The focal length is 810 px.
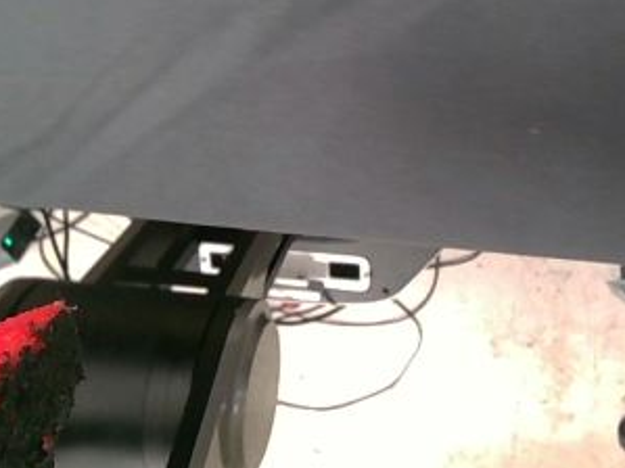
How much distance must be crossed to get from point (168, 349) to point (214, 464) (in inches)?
2.86

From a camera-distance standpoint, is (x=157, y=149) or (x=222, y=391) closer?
(x=157, y=149)

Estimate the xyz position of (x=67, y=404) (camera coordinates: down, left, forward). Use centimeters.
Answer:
(1.9, 2.8, 9.8)

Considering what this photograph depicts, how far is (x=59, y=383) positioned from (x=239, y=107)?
9.7cm

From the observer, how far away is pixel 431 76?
0.167 metres

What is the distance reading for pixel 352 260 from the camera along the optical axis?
96.8 centimetres

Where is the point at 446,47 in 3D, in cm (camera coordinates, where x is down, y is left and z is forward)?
(-3.8, -2.8, 16.2)

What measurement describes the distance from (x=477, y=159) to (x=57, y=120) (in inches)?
3.84

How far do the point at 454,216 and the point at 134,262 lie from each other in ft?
1.604

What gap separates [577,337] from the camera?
1.421m

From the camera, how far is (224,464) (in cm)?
49.8

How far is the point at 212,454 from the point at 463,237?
31.5 centimetres

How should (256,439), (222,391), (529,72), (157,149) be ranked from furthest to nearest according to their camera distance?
(256,439) > (222,391) > (157,149) > (529,72)

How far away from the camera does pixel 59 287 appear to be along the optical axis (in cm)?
54.5

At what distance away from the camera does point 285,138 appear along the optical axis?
0.604ft

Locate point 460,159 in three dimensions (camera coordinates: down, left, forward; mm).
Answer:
(-17, -34, 180)

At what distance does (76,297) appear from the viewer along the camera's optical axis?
534mm

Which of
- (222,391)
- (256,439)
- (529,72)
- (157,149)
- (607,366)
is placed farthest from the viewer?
(607,366)

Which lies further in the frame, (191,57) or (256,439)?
(256,439)

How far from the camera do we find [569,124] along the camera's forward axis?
0.168 m

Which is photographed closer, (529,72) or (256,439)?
(529,72)

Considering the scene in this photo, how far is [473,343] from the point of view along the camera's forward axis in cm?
147.7
